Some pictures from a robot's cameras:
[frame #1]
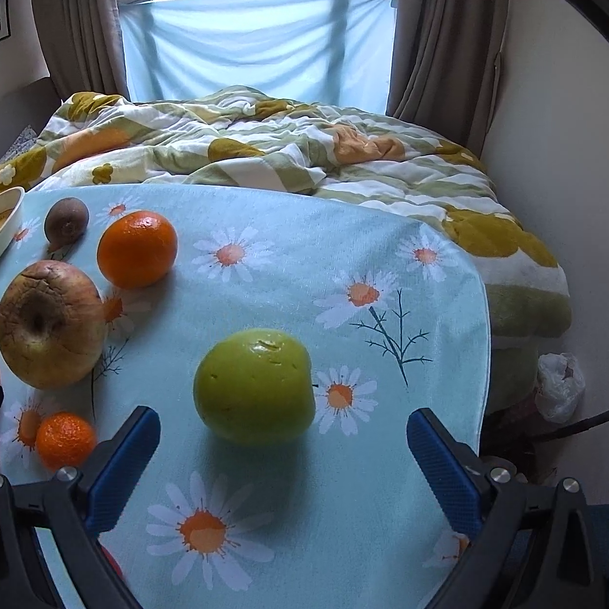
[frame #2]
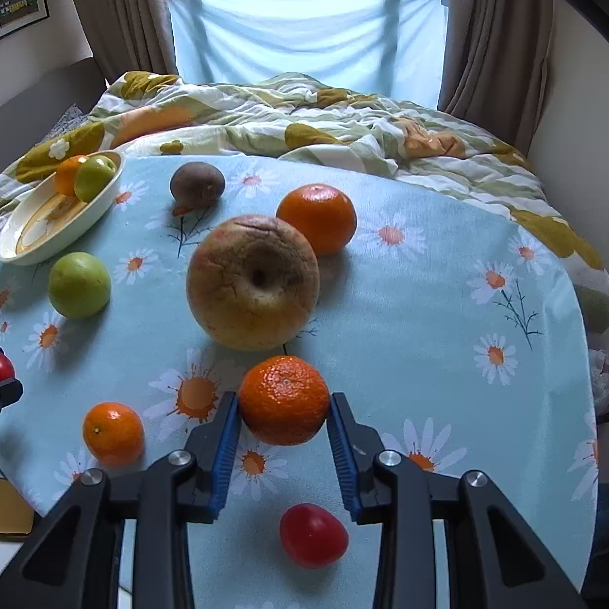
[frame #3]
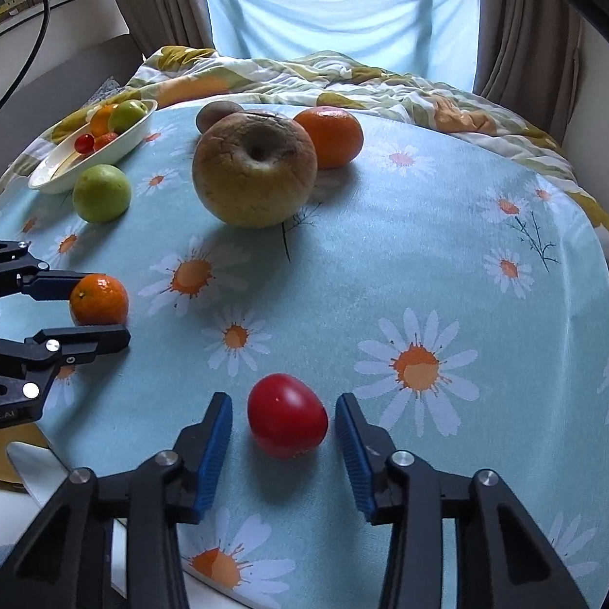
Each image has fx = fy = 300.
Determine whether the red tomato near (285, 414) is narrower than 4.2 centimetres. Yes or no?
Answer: yes
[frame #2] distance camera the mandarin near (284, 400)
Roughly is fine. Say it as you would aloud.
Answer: ten centimetres
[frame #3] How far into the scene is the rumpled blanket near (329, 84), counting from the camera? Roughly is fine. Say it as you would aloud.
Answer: seventy-six centimetres
